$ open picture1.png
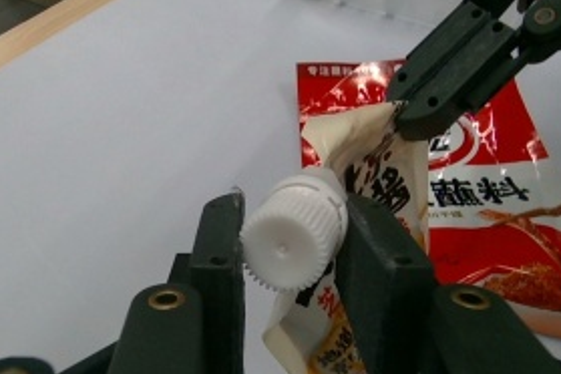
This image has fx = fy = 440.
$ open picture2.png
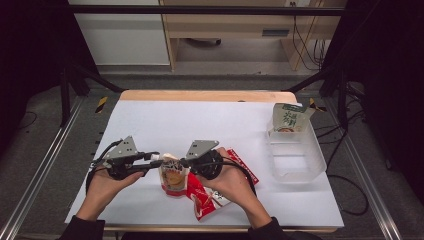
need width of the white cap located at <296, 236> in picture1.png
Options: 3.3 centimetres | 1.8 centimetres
1.8 centimetres
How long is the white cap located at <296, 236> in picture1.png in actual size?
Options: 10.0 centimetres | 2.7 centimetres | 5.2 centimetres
2.7 centimetres
